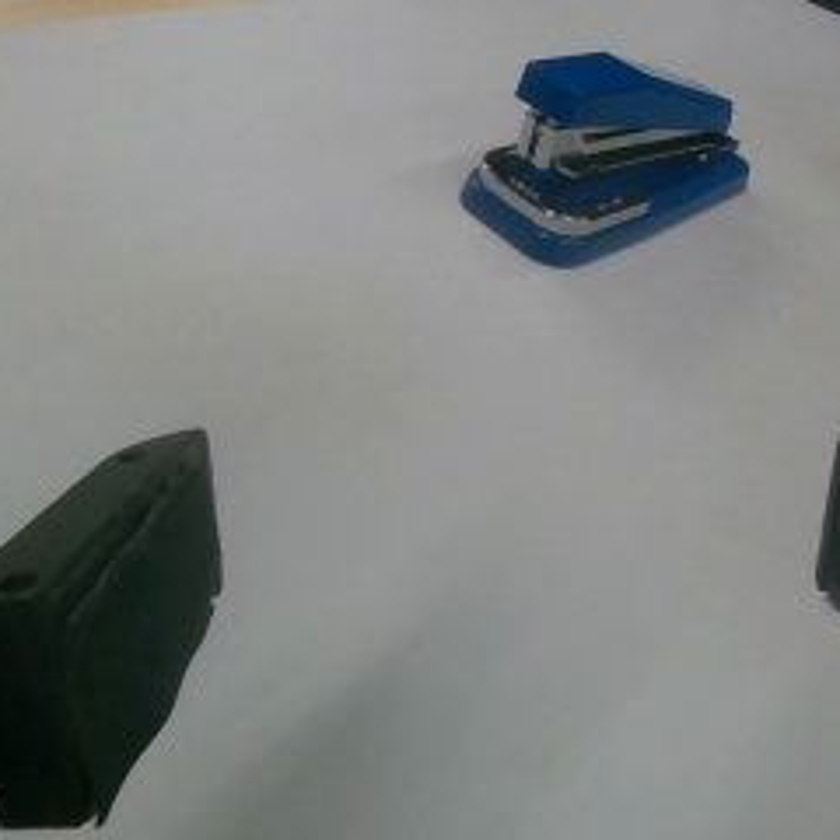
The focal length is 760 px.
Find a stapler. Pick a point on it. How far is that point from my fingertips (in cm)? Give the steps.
Where the fingertips would meet: pixel (509, 470), depth ≈ 11.4 cm
Stapler: pixel (621, 162), depth ≈ 27.9 cm
Forward = object depth - fingertip depth = 27.9 - 11.4 = 16.5 cm
Right of the fingertips ≈ 5.5 cm
Down from the fingertips ≈ -10.2 cm
Total distance = √(forward² + right² + down²) = √(16.5² + 5.5² + (-10.2)²) = 20.2 cm
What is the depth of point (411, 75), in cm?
35.8
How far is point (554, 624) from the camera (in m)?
0.171
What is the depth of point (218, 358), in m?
0.210
